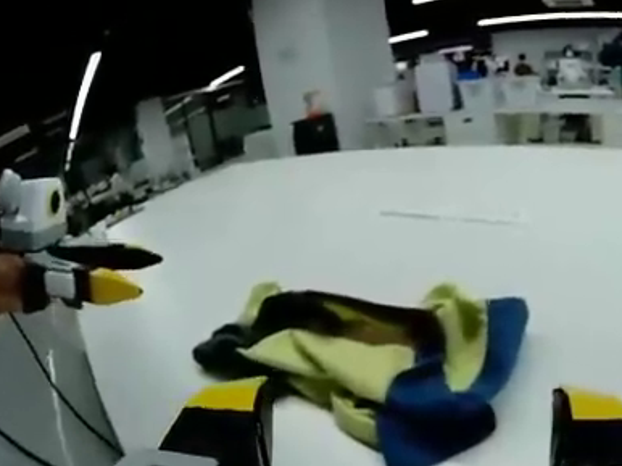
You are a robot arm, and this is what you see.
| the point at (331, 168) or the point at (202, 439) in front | point at (202, 439) |
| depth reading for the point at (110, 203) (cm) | 463.2 |
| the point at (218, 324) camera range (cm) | 42.7 |
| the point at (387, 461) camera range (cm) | 19.0 |
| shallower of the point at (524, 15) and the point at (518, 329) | point at (518, 329) |
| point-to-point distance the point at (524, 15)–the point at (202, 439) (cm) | 667.4 |
